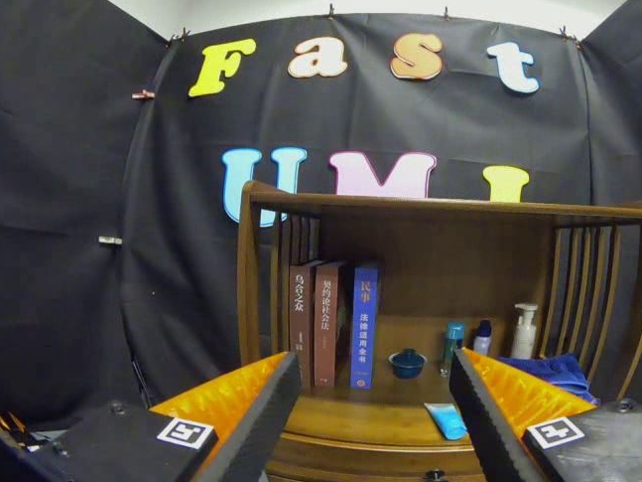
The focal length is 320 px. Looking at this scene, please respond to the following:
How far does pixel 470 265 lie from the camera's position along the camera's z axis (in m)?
0.606

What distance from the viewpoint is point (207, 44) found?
3.241 feet

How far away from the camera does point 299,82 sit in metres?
0.886

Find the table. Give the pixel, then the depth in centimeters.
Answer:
[369, 422], 39.9 centimeters

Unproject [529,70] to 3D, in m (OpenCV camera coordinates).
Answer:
(0.610, -0.600, 0.706)

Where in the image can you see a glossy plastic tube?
[445, 420]

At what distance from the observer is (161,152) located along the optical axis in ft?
3.337

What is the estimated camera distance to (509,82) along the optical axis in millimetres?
727

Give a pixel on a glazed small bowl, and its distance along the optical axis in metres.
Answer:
[407, 363], 0.546 metres

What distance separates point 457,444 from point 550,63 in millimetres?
1157

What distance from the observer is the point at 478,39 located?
743 millimetres

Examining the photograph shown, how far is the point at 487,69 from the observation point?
74.1cm

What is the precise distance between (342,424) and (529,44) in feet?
4.073

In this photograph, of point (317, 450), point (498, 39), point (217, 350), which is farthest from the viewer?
point (217, 350)

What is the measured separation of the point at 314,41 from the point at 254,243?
875 millimetres

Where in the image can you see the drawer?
(369, 462)

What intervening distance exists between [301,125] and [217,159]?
0.958 feet

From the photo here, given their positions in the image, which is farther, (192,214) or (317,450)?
(192,214)

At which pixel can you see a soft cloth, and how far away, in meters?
(553, 371), 0.393 meters

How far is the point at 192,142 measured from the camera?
3.248ft

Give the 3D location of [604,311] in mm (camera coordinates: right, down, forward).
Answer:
(444, 142, 363)

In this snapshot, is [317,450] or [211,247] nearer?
[317,450]
